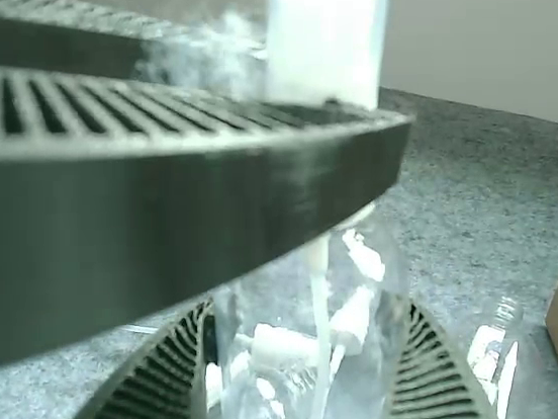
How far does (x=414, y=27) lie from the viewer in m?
0.423

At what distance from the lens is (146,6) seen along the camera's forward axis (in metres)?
0.601

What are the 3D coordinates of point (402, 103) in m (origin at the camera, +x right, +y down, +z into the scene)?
(0.122, -0.104, 0.444)

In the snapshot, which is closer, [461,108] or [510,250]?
[510,250]

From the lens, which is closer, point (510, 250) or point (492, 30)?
point (510, 250)

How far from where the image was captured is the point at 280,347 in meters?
0.101

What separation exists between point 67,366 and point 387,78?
1.255 ft

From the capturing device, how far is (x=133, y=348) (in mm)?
240

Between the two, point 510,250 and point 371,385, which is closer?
point 371,385

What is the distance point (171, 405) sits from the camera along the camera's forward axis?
0.088m

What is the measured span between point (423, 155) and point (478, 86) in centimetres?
11.0

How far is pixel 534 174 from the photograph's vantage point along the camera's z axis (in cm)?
34.0

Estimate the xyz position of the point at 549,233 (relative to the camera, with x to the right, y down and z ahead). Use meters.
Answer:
(0.176, 0.015, 0.290)

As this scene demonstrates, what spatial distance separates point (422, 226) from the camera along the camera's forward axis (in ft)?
0.993

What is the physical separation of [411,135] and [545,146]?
0.353ft

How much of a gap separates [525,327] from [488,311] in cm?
1.9

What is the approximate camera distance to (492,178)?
1.112 feet
